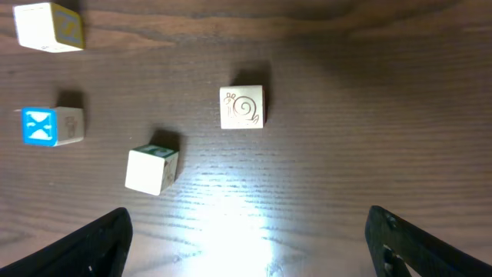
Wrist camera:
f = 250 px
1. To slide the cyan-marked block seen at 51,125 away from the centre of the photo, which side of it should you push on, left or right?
right
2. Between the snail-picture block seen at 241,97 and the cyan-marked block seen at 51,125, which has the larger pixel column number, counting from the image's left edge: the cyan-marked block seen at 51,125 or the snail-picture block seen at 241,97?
the snail-picture block
